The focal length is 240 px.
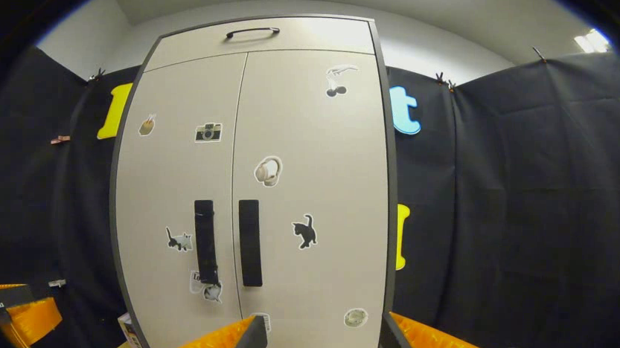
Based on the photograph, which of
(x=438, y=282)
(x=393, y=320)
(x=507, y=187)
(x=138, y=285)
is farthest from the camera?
(x=438, y=282)

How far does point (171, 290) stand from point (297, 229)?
270mm

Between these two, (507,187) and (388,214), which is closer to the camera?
(388,214)

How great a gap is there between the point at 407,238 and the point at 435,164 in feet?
1.356

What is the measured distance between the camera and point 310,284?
1.132ft

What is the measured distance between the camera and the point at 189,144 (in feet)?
1.224

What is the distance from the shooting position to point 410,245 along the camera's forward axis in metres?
0.932

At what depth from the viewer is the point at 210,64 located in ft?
1.322

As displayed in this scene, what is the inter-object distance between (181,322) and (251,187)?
0.327 meters

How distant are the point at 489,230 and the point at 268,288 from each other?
879mm

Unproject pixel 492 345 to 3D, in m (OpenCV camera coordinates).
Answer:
(0.718, 0.713, 0.469)

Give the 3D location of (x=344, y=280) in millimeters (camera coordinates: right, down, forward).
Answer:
(57, 196, 348)

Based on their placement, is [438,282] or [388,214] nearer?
[388,214]

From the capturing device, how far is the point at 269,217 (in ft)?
1.184

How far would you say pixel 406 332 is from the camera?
9.8cm

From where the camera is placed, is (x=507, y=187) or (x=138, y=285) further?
(x=507, y=187)

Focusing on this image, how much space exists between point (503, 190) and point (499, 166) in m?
0.117

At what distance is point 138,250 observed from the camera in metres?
0.334

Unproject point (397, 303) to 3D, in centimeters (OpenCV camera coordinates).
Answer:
(40.1, 66.1, 88.2)

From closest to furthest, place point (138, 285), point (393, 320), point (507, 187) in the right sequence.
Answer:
1. point (393, 320)
2. point (138, 285)
3. point (507, 187)

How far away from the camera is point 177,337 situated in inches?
12.13

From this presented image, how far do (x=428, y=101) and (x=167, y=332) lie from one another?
4.623 feet

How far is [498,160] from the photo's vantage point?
0.748m
